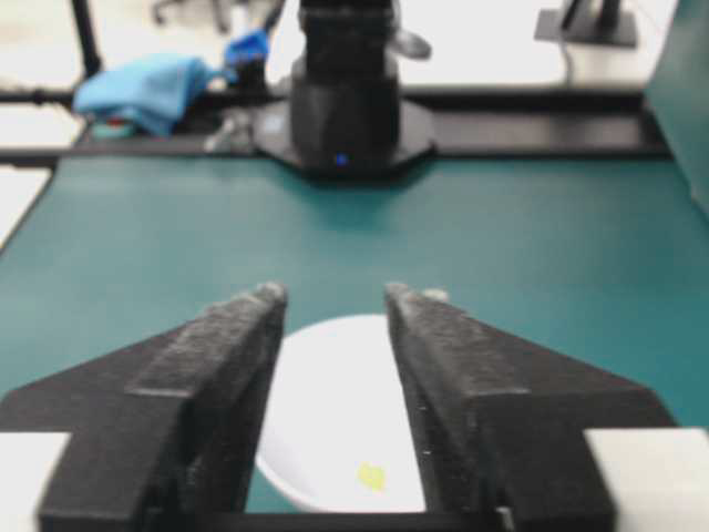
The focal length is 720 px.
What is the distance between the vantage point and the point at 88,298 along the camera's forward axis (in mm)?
589

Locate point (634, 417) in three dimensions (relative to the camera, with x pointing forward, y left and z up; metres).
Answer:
(0.087, -0.034, -0.017)

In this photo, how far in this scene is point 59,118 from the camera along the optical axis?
95.9 cm

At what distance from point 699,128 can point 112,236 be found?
22.81 inches

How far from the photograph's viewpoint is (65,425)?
86mm

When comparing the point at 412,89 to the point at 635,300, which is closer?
the point at 635,300

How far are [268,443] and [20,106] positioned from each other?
0.742m

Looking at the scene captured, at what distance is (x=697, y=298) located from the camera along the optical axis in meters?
0.587

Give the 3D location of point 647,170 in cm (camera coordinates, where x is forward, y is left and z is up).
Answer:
(76.8, -31.7, 11.4)

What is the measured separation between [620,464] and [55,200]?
71.9cm

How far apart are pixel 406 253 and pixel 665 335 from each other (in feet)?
0.726

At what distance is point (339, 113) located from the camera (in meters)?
0.714

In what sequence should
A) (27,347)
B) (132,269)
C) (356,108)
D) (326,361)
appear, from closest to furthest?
1. (326,361)
2. (27,347)
3. (132,269)
4. (356,108)

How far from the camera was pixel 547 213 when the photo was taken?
0.695 metres

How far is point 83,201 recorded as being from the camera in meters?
0.713

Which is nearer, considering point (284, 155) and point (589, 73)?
point (284, 155)

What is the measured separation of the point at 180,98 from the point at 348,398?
492mm

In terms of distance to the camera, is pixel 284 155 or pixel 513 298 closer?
pixel 513 298

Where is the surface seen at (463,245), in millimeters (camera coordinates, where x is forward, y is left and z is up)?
(650, -102, 28)

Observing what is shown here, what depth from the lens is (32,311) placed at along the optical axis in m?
0.576

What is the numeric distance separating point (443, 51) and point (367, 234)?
0.574m

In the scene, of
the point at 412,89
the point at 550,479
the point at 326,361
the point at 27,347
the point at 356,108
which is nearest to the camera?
the point at 550,479

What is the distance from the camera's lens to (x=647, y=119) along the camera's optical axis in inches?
34.18
